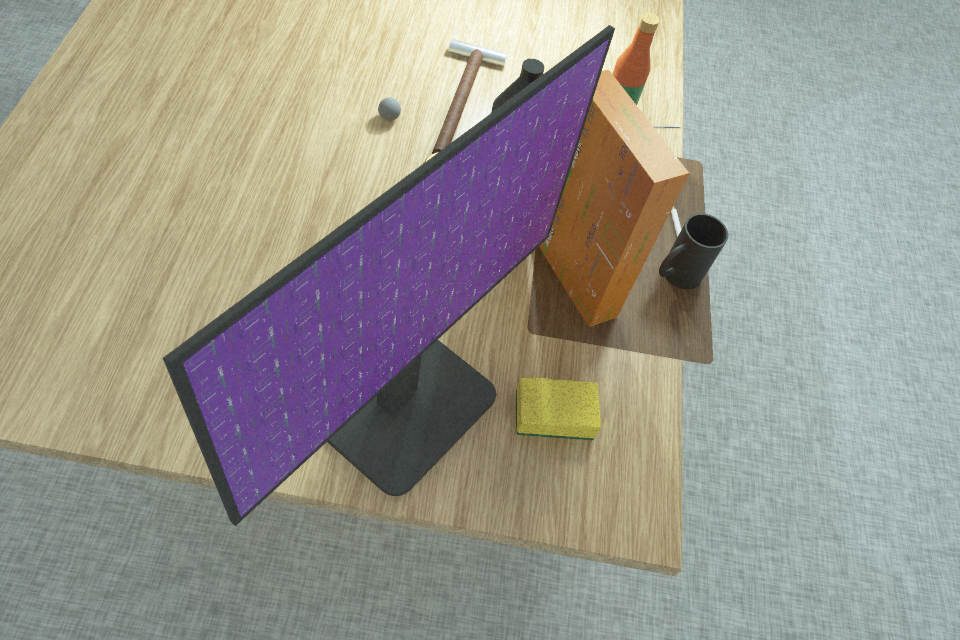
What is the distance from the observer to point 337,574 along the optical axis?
60.33 inches

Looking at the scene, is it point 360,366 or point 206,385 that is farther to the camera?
point 360,366

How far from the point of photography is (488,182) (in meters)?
0.802

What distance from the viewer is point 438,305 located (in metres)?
0.912

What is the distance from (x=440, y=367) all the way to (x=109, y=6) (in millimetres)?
969

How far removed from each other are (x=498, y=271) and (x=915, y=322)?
155.4 cm

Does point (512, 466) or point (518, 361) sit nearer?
point (512, 466)

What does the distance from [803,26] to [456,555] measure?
2252 mm

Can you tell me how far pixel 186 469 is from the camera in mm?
996

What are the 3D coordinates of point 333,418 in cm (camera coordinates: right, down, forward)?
(-16.2, 10.9, 86.6)

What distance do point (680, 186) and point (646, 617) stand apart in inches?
38.30

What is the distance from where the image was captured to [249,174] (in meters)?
1.276

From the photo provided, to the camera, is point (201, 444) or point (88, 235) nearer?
point (201, 444)

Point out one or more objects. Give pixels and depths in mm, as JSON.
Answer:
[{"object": "ball", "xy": [389, 109], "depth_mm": 1353}, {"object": "mug", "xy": [694, 255], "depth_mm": 1194}]

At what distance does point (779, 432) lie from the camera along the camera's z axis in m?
1.838

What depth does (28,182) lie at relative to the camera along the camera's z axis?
1.210 metres

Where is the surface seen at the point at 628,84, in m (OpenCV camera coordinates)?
(0.254, -0.403, 1.337)

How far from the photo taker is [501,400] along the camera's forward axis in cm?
110.9
